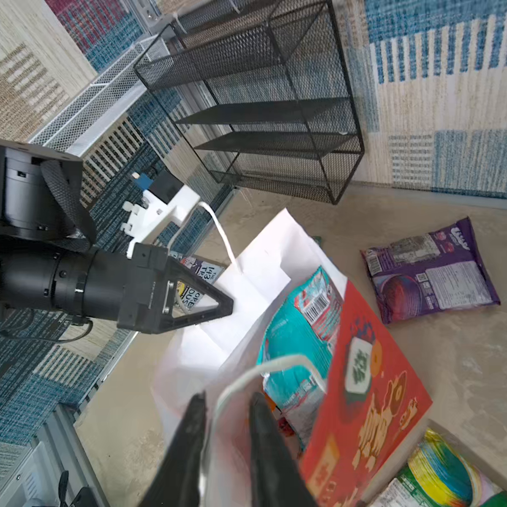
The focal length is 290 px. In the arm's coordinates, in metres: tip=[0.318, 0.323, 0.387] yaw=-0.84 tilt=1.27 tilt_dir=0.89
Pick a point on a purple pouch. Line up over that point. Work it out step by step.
Purple pouch: at (431, 271)
Where the gripper would land: (321, 473)
Offset right in the picture: about 0.169 m
Offset up in the picture: about 0.232 m
Picture right, in the arm's axes = (cos(yaw), sin(yaw)) = (cos(-0.84), sin(-0.84)) = (0.667, -0.745)
Picture up, in the arm's axes = (-sin(yaw), cos(yaw)) = (0.745, 0.667)
Move = offset right * picture right + offset up * picture up = 0.169 * (0.667, -0.745) + 0.232 * (0.745, 0.667) = (0.286, 0.029) m
New position = tip + move = (0.318, 0.323) + (0.286, 0.029) = (0.604, 0.352) m
Length of the move = sqrt(0.286^2 + 0.029^2) = 0.287 m
Lined up already (within 0.02 m)? 0.287 >= 0.02, so no
